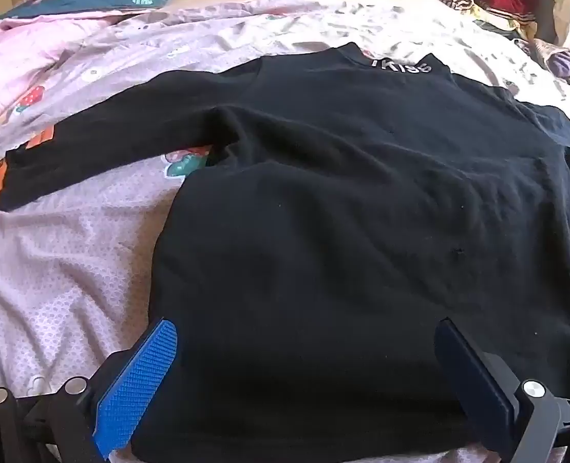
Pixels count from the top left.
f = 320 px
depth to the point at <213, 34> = 455 millimeters.
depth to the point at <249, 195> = 209 millimeters.
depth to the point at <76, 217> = 209 millimeters.
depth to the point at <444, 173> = 227 millimeters.
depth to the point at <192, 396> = 147 millimeters.
